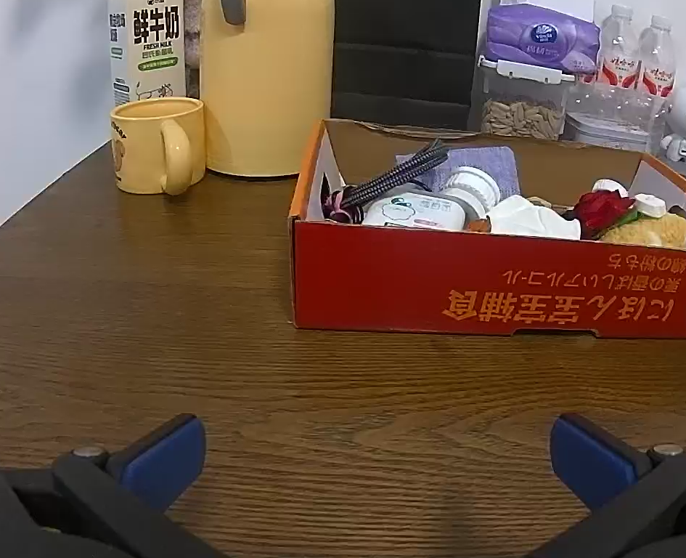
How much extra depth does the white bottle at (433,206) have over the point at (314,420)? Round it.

3 inches

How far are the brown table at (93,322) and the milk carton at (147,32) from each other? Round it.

15 inches

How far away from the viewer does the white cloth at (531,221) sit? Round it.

14 inches

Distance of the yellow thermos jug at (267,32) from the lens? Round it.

19 inches

